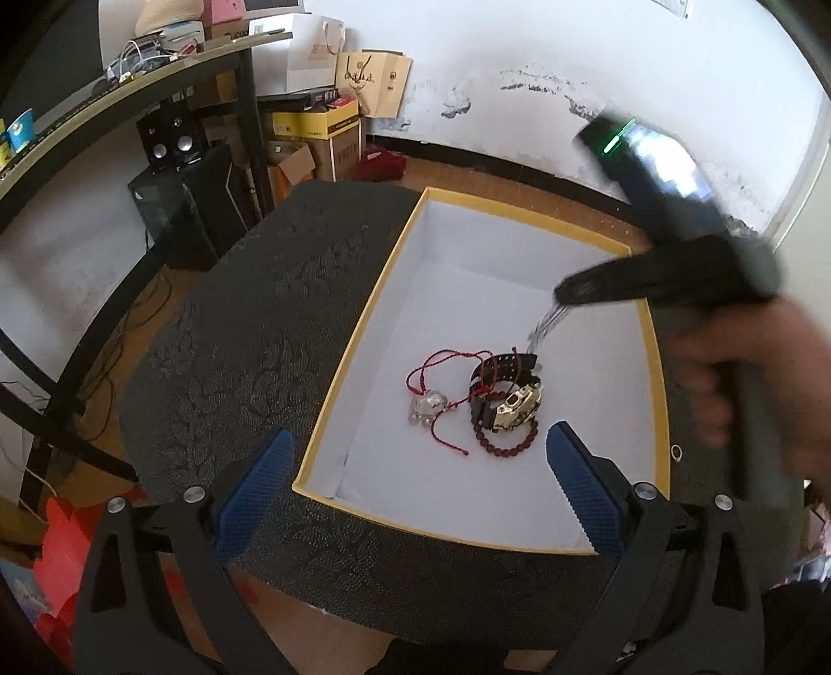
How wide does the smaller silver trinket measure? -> About 3.0 cm
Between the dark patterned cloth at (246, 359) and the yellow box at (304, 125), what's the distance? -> About 108.8 cm
